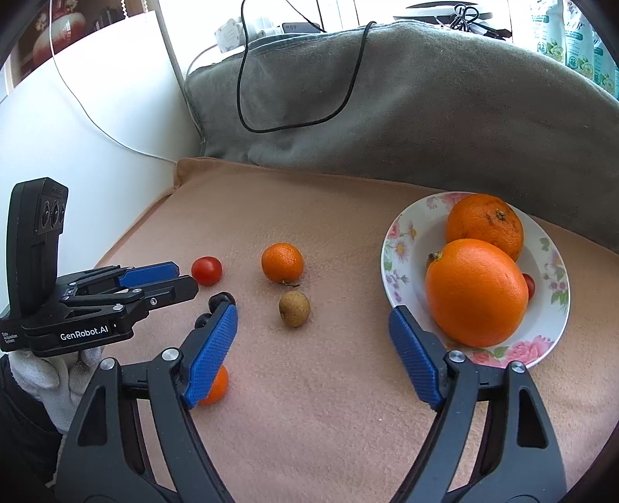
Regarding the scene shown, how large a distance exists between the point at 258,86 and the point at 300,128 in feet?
0.26

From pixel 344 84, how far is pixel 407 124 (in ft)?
0.26

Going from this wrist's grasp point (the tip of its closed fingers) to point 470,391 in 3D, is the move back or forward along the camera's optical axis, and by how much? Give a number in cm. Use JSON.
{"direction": "back", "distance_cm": 8.1}

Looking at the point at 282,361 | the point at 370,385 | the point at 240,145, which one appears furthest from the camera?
the point at 240,145

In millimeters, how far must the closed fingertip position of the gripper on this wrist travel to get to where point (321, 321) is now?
59

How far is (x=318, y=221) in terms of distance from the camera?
26.2cm

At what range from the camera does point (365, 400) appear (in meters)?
0.13

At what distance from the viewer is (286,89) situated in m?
0.23

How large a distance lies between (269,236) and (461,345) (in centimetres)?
21.5

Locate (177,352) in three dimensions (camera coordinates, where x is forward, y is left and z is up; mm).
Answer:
(68, 47, -38)

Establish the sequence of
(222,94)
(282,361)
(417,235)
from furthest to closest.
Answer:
(222,94)
(417,235)
(282,361)

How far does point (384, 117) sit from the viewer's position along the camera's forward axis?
0.643 ft

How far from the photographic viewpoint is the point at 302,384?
0.15 m

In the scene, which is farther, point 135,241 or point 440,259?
point 135,241

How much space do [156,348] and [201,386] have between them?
0.17 metres

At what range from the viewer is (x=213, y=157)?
39.8 cm

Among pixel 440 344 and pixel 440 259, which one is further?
pixel 440 259

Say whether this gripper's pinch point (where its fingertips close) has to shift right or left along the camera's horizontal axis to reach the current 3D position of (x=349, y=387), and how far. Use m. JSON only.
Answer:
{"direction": "right", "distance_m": 0.026}

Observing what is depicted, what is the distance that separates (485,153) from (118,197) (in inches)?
20.77

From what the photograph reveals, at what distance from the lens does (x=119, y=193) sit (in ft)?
1.02

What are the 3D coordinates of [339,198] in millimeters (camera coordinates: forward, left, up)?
(280, -35, 56)

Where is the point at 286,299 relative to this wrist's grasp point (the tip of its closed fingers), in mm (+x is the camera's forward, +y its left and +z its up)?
(48, 20, -5)

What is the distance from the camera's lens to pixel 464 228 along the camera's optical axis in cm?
15.4

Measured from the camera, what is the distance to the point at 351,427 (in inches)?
4.72

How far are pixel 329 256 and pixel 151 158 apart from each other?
1.238 feet

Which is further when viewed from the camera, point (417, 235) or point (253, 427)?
point (417, 235)

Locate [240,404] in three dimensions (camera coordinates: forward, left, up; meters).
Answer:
(0.142, 0.052, -0.118)
